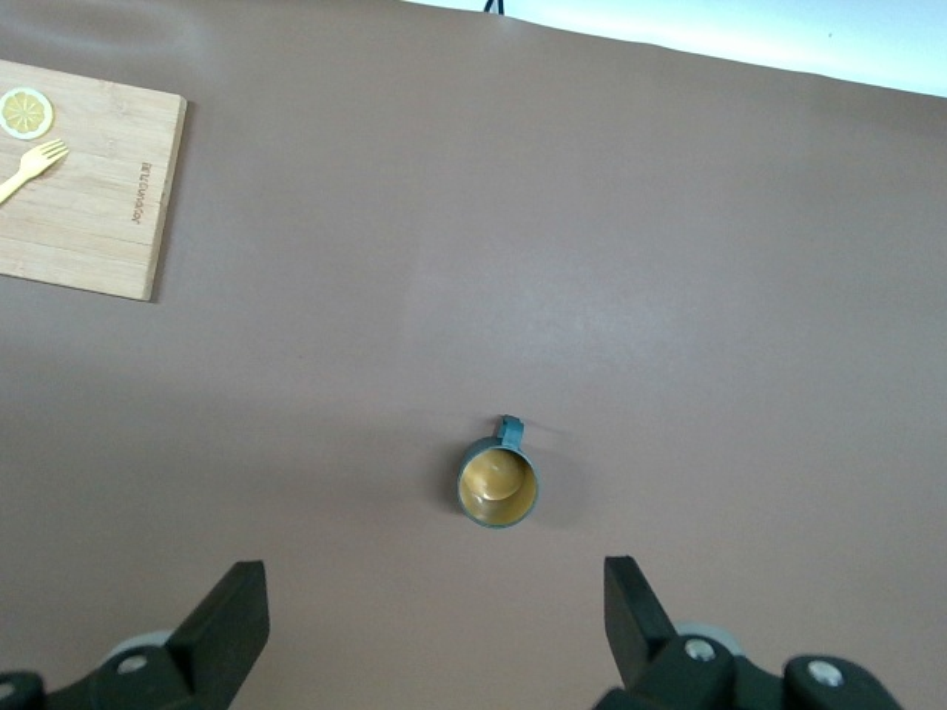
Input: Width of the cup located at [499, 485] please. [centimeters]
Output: I'd estimate 8.7 cm.
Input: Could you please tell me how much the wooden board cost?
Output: Sorry, the photo can't show that.
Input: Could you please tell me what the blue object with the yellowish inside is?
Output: It's a mug.
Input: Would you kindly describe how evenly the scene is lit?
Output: The lighting is fairly soft, with a very bright area at the top right and faint shadows on the brownish surface.
